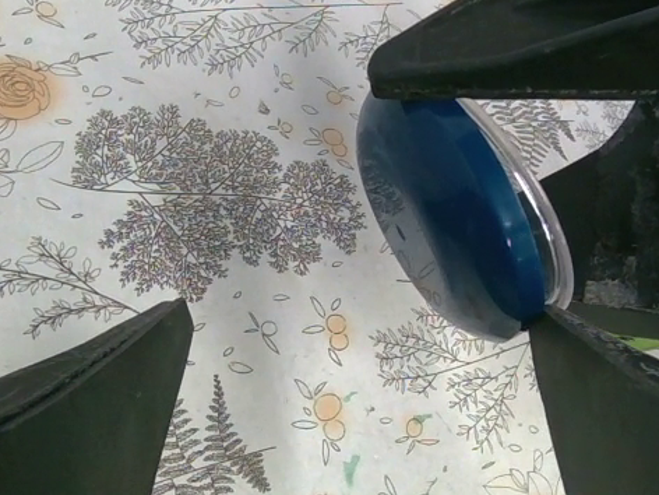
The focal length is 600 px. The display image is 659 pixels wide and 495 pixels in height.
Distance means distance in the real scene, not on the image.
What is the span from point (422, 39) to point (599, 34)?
0.037 meters

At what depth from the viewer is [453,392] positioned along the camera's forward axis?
283 millimetres

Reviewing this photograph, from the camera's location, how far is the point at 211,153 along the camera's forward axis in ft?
0.902

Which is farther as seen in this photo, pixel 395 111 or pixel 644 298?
pixel 644 298

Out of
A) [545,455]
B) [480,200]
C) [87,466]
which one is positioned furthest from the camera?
[545,455]

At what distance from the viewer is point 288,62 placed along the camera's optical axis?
309mm

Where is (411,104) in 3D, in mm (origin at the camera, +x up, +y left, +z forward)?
(31, -18, 131)

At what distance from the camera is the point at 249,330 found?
254 mm

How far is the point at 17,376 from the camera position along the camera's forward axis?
0.099 m

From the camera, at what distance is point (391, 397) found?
0.885ft

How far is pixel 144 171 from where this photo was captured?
0.259 m

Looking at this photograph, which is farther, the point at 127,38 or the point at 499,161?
the point at 127,38

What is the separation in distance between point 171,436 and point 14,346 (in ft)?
0.210

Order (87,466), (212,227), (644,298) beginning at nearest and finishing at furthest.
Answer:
(87,466), (644,298), (212,227)

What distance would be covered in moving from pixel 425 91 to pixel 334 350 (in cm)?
16.1

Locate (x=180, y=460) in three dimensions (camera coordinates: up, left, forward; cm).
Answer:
(-7.9, 5.5, 22.8)

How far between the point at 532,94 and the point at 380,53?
0.112ft

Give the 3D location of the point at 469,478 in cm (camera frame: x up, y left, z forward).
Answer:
(-10.6, -6.5, 27.2)

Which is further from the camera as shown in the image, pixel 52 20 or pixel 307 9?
pixel 307 9

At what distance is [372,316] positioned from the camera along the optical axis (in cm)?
28.0

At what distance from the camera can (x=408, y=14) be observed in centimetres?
35.7

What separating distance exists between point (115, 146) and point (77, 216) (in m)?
0.035
